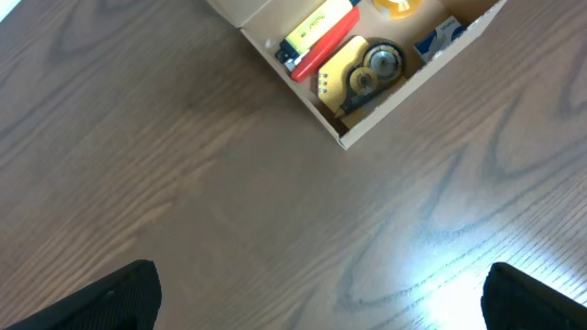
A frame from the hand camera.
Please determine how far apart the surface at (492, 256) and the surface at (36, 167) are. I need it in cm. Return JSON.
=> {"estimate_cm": 55.1}
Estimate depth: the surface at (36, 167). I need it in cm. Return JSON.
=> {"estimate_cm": 46.9}
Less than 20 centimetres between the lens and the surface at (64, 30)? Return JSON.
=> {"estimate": false}
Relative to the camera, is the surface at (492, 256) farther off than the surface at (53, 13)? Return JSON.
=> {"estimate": false}
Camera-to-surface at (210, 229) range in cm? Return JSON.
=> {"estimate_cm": 41.5}
